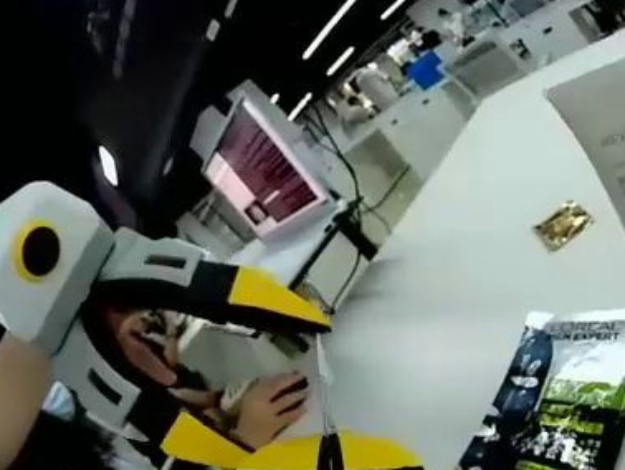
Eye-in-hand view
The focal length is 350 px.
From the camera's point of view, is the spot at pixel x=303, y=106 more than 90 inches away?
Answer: Yes
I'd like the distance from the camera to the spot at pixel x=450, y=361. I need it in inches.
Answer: Around 12.0 inches
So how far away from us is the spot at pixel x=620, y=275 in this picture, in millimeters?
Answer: Around 206 millimeters
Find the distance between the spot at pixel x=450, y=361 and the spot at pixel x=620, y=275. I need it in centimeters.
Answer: Around 18.4 centimeters
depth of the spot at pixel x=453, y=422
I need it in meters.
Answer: Around 0.240 meters
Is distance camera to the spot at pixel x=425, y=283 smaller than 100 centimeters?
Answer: Yes
